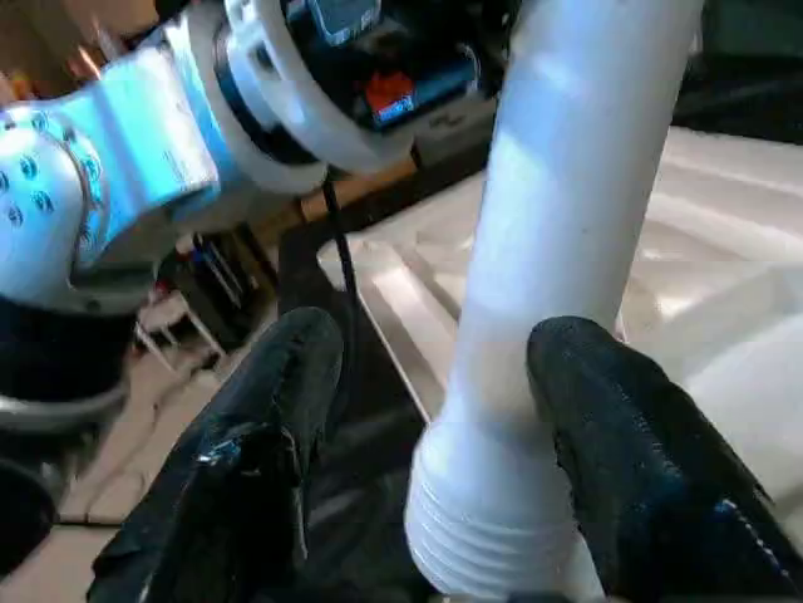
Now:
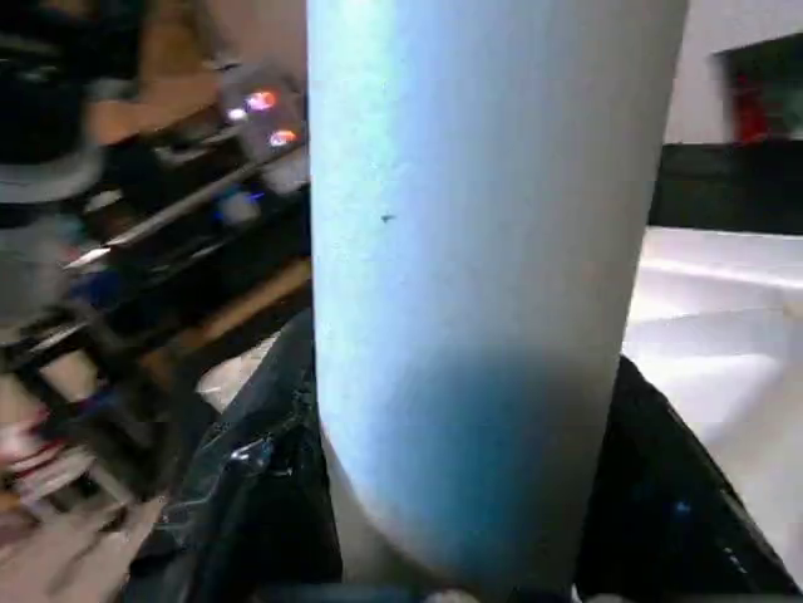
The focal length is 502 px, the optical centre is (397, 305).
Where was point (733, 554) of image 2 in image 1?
on the gripper
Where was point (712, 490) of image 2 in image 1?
on the gripper
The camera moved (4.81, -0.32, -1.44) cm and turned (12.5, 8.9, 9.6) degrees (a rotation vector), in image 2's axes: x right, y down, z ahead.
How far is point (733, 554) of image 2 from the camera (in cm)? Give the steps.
Match in image 1: it moves with the camera, so can't triangulate
Estimated depth ≈ 5.7 cm
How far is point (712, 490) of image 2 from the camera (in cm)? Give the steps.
Match in image 1: it moves with the camera, so can't triangulate
Estimated depth ≈ 6.4 cm
